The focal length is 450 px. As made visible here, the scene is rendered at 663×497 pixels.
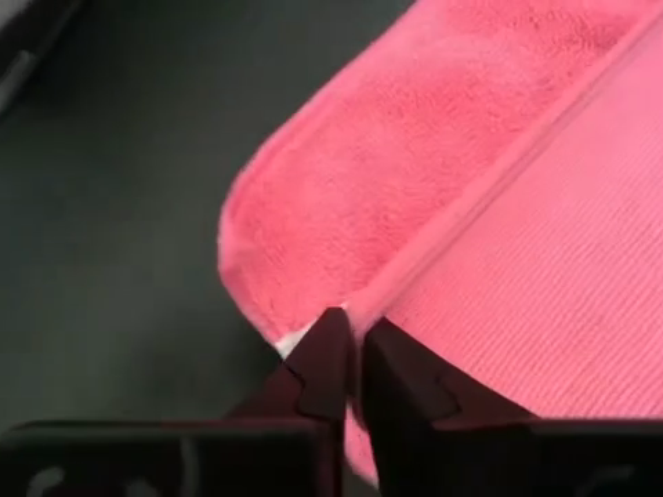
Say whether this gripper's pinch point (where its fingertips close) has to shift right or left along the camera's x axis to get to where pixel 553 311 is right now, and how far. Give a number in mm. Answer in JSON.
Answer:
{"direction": "right", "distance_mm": 60}

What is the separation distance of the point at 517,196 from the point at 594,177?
0.03 metres

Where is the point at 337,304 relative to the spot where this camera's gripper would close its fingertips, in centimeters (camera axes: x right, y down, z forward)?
(-0.3, -0.4, 2.3)

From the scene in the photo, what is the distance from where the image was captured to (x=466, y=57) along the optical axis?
151 millimetres

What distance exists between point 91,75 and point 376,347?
130mm

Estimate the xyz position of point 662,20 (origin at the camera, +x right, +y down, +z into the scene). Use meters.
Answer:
(0.109, -0.076, 0.152)

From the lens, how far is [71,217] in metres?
0.14

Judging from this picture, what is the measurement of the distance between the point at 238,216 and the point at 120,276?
0.04m

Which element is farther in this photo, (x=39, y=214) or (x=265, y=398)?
(x=39, y=214)

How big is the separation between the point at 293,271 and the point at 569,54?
0.383 ft

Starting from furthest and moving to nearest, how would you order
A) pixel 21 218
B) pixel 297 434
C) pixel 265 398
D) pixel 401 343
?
1. pixel 21 218
2. pixel 401 343
3. pixel 265 398
4. pixel 297 434

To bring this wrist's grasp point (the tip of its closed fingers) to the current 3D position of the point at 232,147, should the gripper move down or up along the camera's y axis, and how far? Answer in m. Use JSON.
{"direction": "up", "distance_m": 0.053}

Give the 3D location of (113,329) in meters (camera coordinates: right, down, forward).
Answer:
(-0.068, 0.025, 0.137)

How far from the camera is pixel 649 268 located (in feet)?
0.45

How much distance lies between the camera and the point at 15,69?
13.5 cm

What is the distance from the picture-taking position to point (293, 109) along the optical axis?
0.483 feet

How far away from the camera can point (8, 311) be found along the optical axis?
134 mm

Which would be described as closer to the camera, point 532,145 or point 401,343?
point 401,343

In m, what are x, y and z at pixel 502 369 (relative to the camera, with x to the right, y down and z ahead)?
(0.049, 0.035, 0.129)

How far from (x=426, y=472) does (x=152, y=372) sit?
0.10 metres

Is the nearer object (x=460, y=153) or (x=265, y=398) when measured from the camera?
(x=265, y=398)

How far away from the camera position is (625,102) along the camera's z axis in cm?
14.8

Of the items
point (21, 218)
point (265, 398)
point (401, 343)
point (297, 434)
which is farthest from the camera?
point (21, 218)

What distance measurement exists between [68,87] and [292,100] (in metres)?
0.07

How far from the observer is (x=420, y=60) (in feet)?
0.49

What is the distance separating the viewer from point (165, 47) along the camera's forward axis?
14.6cm

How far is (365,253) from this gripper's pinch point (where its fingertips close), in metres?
0.03
